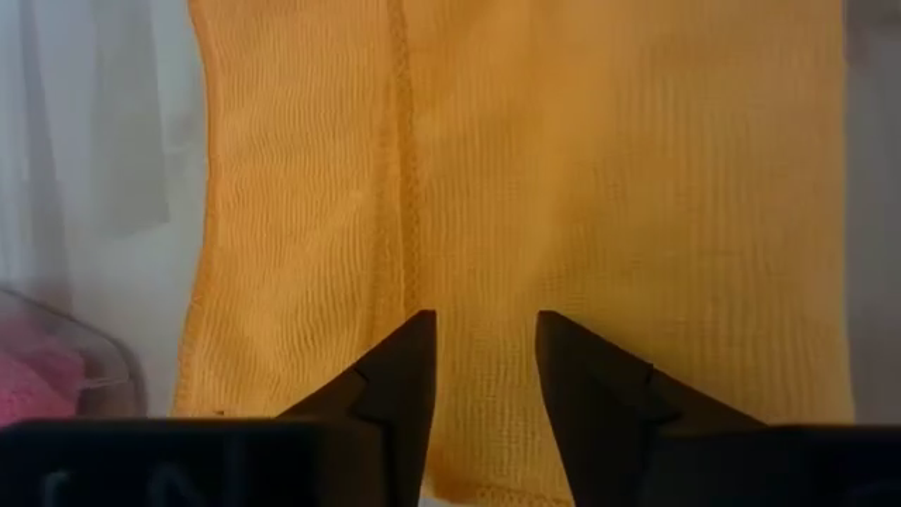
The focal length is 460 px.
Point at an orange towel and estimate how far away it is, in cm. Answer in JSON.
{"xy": [563, 185], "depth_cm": 11.7}
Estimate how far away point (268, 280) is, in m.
0.153
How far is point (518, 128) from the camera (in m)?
0.123
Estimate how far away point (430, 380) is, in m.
0.086
